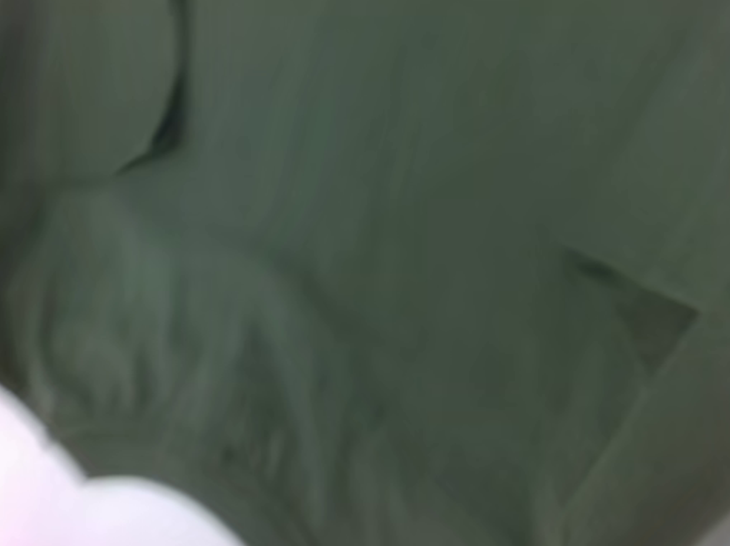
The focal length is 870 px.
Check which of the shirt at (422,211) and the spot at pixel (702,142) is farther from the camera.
The shirt at (422,211)
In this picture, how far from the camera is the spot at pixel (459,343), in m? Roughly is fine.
Around 0.29 m
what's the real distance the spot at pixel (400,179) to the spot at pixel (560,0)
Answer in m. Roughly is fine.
Around 0.07 m
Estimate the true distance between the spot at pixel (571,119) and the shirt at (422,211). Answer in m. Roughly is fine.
Around 0.06 m
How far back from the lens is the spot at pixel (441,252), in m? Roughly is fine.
Around 0.29 m
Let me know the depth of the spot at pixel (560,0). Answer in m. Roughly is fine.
Around 0.27 m
